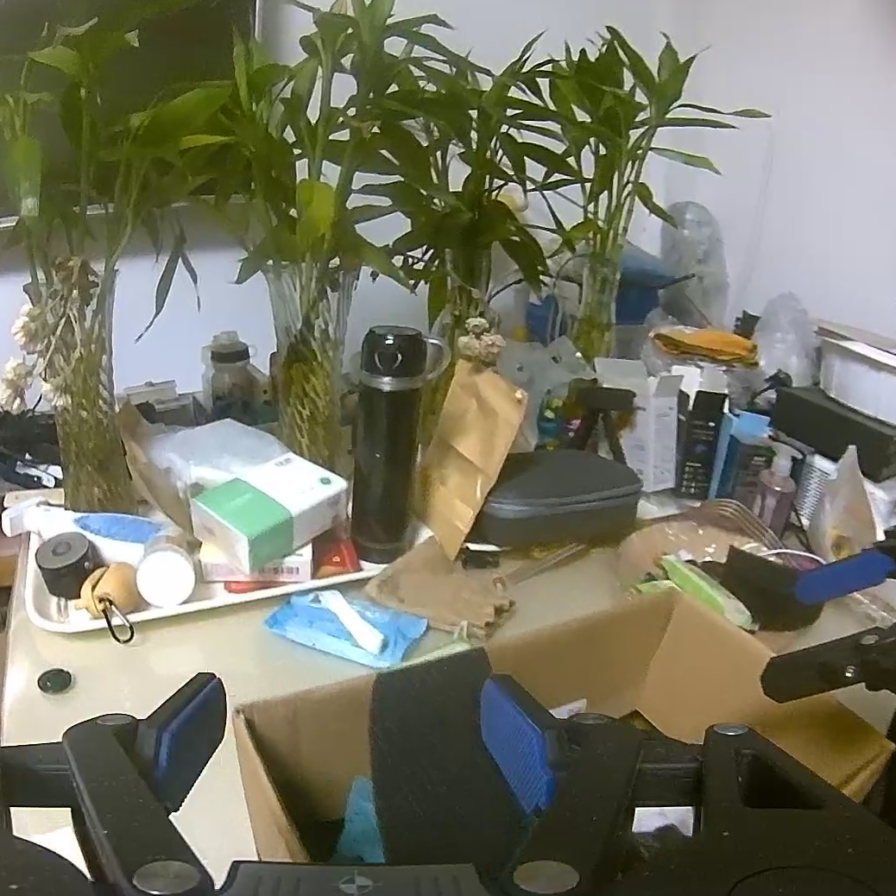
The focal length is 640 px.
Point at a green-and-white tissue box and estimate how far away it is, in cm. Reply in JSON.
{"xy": [261, 515], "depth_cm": 58.9}
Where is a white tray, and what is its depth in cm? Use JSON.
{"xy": [50, 613], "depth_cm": 56.6}
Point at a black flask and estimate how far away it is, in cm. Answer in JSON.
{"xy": [400, 360], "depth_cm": 58.1}
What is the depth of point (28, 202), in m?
0.426
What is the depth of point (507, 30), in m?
1.048
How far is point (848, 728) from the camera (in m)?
0.235
